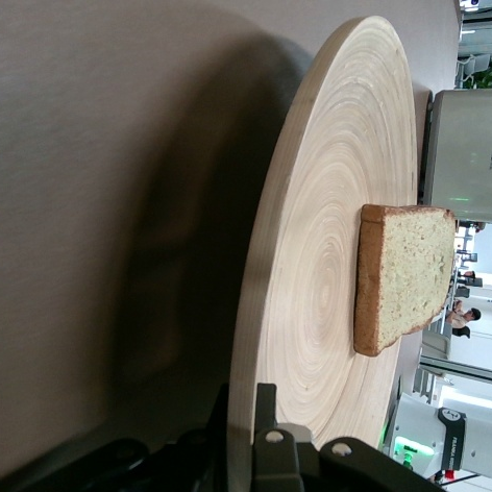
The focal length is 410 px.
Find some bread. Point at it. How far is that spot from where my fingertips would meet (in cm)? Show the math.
Where the fingertips would meet: pixel (247, 407), depth: about 16.4 cm
Bread: pixel (406, 276), depth: about 32.2 cm
Ahead = object depth - fingertip depth = 32.2 - 16.4 = 15.8 cm
Right of the fingertips: about 11.6 cm
Down from the fingertips: about -4.5 cm
Distance = sqrt(ahead^2 + right^2 + down^2) = sqrt(15.8^2 + 11.6^2 + (-4.5)^2) = 20.1 cm
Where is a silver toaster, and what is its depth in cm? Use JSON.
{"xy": [478, 156], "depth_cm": 72.2}
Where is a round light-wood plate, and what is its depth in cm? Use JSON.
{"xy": [322, 292], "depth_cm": 25.1}
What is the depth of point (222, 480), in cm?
12.1
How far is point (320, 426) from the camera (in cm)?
26.5
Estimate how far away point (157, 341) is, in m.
0.140
